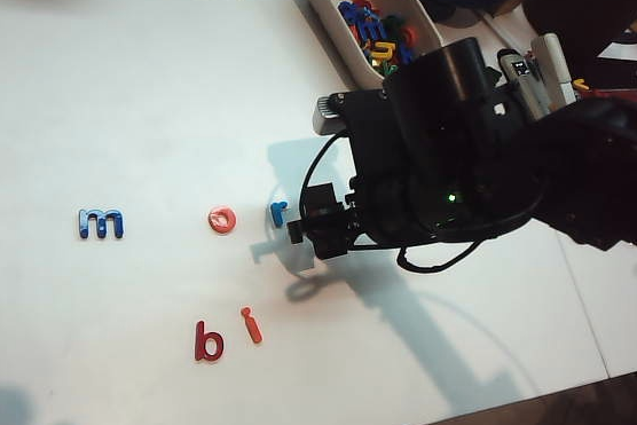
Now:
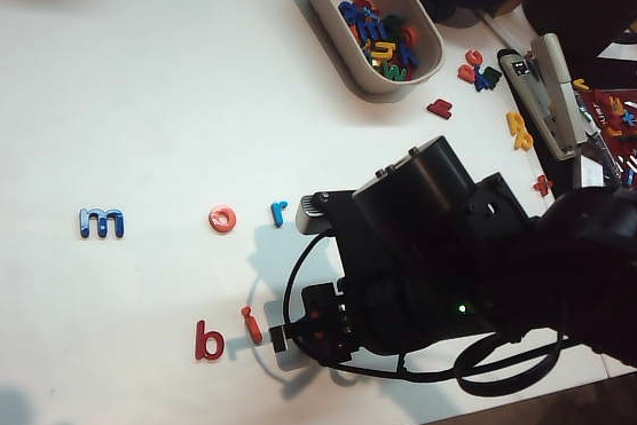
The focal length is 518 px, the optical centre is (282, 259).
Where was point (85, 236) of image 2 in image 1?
[84, 237]
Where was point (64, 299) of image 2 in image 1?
[64, 300]
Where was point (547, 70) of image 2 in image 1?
[547, 70]
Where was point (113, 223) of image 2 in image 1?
[113, 224]
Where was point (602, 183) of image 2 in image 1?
hidden
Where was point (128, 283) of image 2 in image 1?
[128, 284]
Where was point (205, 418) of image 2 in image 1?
[205, 419]
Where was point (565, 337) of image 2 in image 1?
moved
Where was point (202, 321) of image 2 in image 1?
[201, 321]
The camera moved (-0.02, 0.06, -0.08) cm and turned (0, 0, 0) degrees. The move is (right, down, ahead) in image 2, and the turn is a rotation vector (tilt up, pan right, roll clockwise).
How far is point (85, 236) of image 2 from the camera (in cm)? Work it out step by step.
In image 1: (84, 237)
Lens distortion: small
Corrected for the turn = (84, 237) rotated by (0, 0, 0) degrees = (84, 237)
Disparity in x = 84 − 85 = -1 px, too small to triangulate
Estimated depth ≈ 42.7 cm
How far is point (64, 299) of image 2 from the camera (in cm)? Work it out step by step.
In image 1: (64, 300)
Lens distortion: small
Corrected for the turn = (64, 300) rotated by (0, 0, 0) degrees = (64, 300)
Disparity in y = 300 − 299 = 1 px, too small to triangulate
Estimated depth ≈ 40.5 cm
